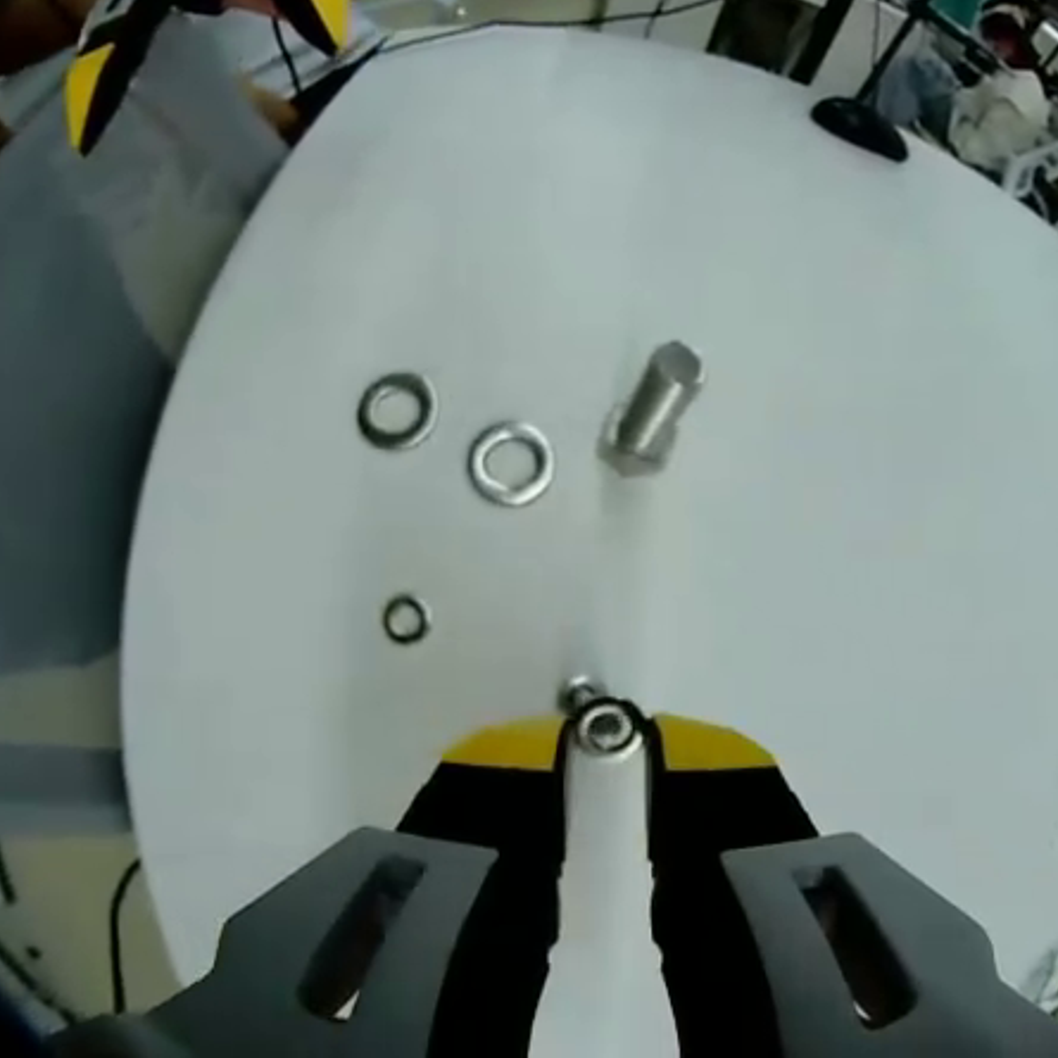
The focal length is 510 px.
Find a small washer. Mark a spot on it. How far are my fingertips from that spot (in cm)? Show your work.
Where the fingertips would meet: pixel (607, 728), depth: about 12.5 cm
Small washer: pixel (505, 433), depth: about 20.7 cm
Ahead = object depth - fingertip depth = 20.7 - 12.5 = 8.2 cm
Right of the fingertips: about -4.0 cm
Down from the fingertips: about -8.8 cm
Straight-line distance = sqrt(ahead^2 + right^2 + down^2) = sqrt(8.2^2 + (-4.0)^2 + (-8.8)^2) = 12.7 cm
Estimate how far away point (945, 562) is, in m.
0.225
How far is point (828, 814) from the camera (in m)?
0.178
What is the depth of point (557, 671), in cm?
18.3
